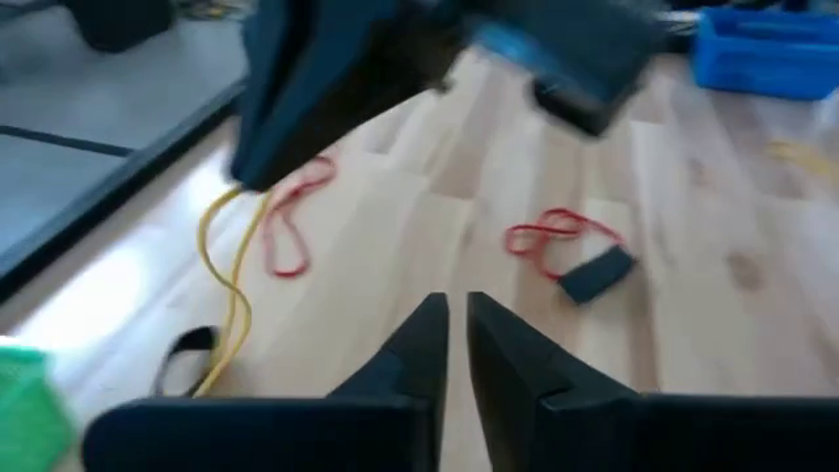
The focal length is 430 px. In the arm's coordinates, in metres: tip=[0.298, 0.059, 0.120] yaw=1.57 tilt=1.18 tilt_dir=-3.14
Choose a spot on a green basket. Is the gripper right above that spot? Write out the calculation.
Green basket: pixel (36, 430)
Where the gripper would land: below the picture
Gap right in the picture ≈ -0.188 m
Gap up in the picture ≈ 0.015 m
Picture right, in the arm's axes = (cos(yaw), sin(yaw)) = (cos(1.57), sin(1.57)) = (0.001, 1.000)
Picture up, in the arm's axes = (-sin(yaw), cos(yaw)) = (-1.000, 0.001)
Move = gap right · picture right + gap up · picture up = -0.188 · (0.001, 1.000) + 0.015 · (-1.000, 0.001) = (-0.015, -0.188) m
New position = tip + move = (0.298, 0.059) + (-0.015, -0.188) = (0.283, -0.129) m
Distance to move = √((-0.015)² + (-0.188)²) = 0.189 m
Lined up (within 0.02 m)? 0.189 ≥ 0.02, so no
